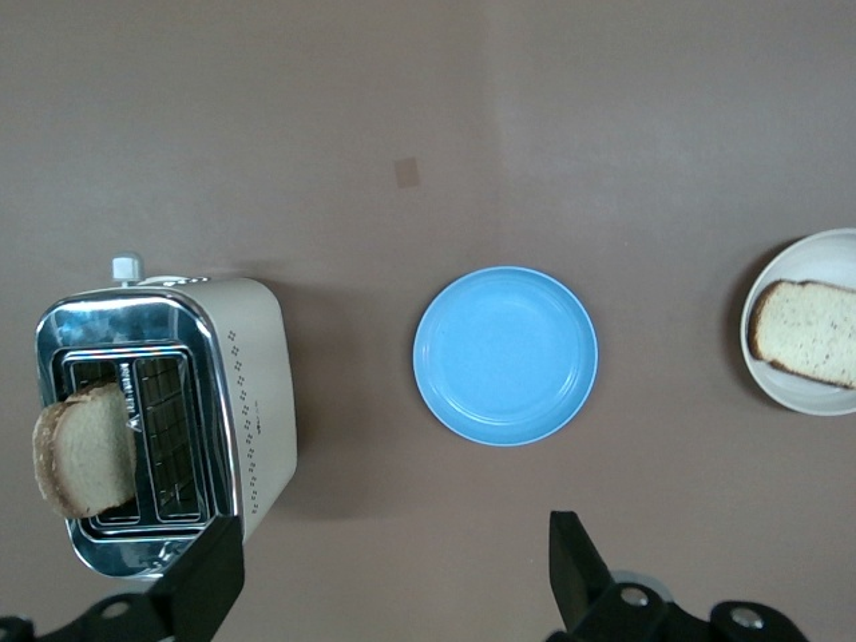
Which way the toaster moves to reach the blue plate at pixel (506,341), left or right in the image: right.
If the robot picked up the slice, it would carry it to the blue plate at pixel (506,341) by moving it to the right in the frame.
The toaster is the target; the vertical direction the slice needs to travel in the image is up.
